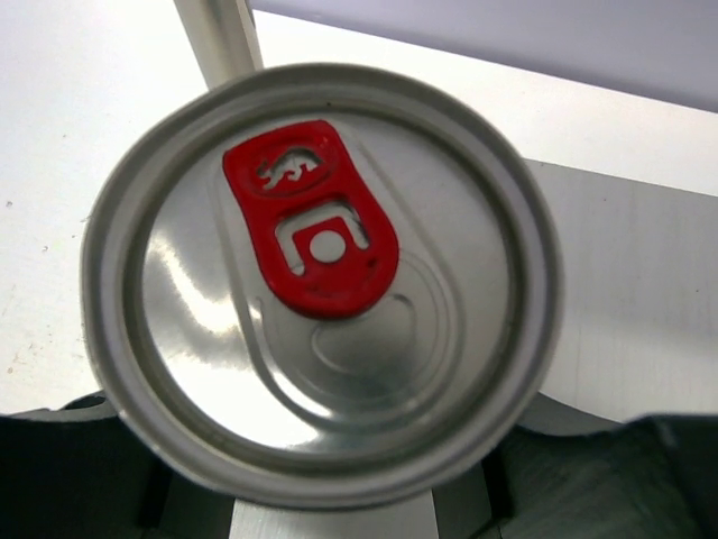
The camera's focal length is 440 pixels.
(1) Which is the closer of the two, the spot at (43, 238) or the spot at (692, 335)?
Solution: The spot at (692, 335).
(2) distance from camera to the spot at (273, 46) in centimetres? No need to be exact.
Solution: 32 cm.
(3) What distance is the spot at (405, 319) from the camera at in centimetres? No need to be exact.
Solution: 7 cm.
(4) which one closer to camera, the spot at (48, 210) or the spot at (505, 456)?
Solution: The spot at (505, 456).
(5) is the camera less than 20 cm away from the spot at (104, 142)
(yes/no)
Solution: No.
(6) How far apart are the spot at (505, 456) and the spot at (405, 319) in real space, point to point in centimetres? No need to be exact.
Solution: 3 cm.
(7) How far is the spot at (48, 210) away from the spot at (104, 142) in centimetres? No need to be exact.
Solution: 6 cm.
